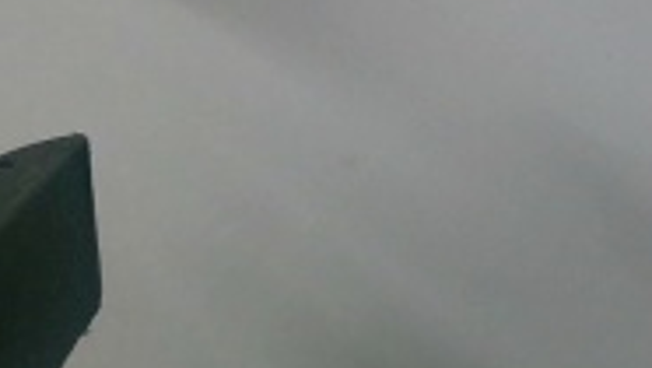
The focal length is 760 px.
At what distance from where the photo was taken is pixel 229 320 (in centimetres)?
15.4

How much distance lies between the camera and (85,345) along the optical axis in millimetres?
153

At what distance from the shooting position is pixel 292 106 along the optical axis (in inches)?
6.78

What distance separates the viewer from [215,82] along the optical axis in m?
0.18

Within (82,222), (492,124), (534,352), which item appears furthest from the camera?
(492,124)

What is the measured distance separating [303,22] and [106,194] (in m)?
0.06

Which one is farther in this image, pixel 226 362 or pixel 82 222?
pixel 226 362

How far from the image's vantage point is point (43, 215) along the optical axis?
0.08m

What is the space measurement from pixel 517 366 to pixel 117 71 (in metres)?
0.11

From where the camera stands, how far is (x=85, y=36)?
18.4cm

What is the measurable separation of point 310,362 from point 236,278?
0.02 metres

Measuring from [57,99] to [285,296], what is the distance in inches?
2.84

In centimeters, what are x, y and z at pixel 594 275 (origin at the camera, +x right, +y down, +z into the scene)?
(5.3, 1.8, 15.2)

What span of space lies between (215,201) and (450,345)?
57mm

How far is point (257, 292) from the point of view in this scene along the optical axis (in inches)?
6.12

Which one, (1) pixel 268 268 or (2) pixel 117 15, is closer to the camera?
(1) pixel 268 268

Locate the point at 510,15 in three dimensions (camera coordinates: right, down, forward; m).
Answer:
(0.044, -0.040, 0.178)

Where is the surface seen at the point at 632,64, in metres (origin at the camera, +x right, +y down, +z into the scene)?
(0.070, -0.027, 0.171)

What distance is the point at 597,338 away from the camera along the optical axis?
14.7cm

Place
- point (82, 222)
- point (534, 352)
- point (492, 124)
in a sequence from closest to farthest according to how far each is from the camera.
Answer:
1. point (82, 222)
2. point (534, 352)
3. point (492, 124)

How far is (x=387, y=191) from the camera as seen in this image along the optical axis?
0.533 feet

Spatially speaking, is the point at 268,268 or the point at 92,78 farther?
the point at 92,78

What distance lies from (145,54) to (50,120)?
0.03 meters
